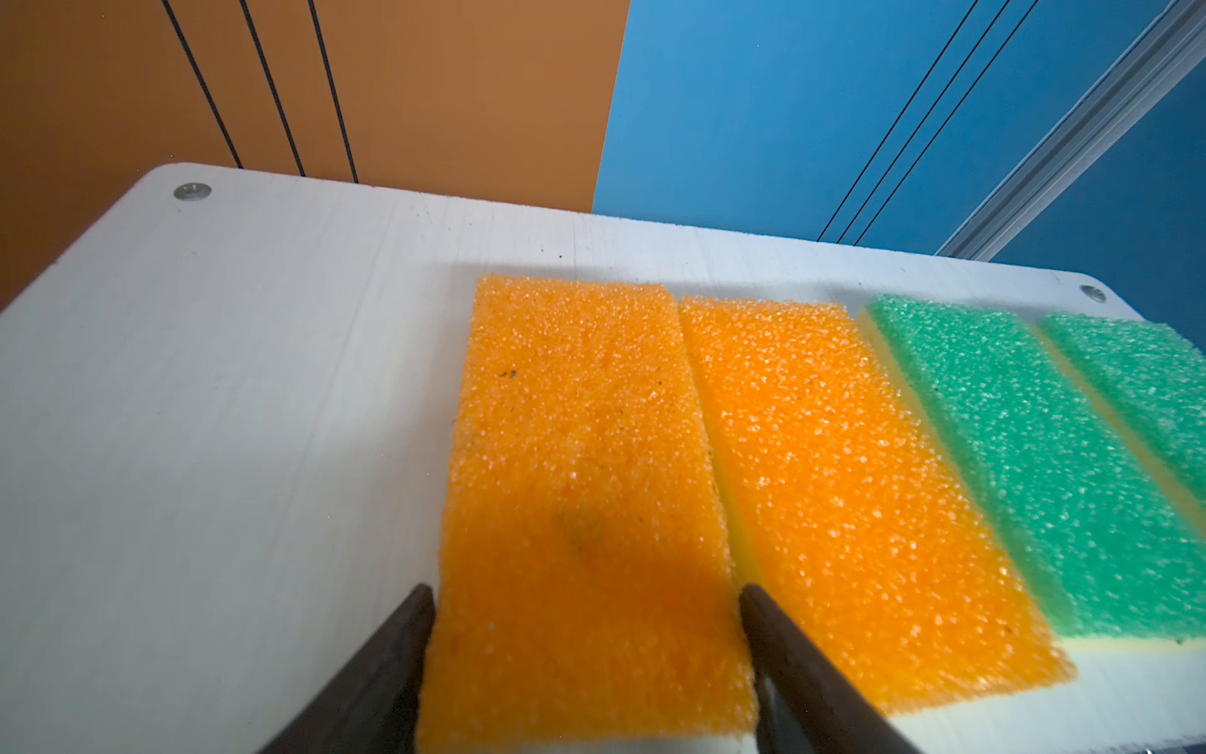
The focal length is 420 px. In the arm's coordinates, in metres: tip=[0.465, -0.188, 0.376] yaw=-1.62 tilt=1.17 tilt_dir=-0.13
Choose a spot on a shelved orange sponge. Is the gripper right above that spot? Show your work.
Shelved orange sponge: at (573, 425)
Where the gripper would land: (584, 613)
Gap right in the image ≈ -0.004 m
Gap up in the image ≈ 0.039 m
Image right, in the arm's axes = (cos(yaw), sin(yaw)) = (cos(-1.62), sin(-1.62)) = (-0.049, -0.999)
Image up, in the arm's axes = (-sin(yaw), cos(yaw)) = (0.999, -0.049)
Move = gap right × image right + gap up × image up = -0.004 × (-0.049, -0.999) + 0.039 × (0.999, -0.049) = (0.039, 0.002) m
Goal = tip + move = (0.465, -0.188) + (0.039, 0.002) = (0.504, -0.186) m
Length of the move = √(0.039² + 0.002²) = 0.039 m
Lined up (within 0.02 m)? 0.039 ≥ 0.02, so no
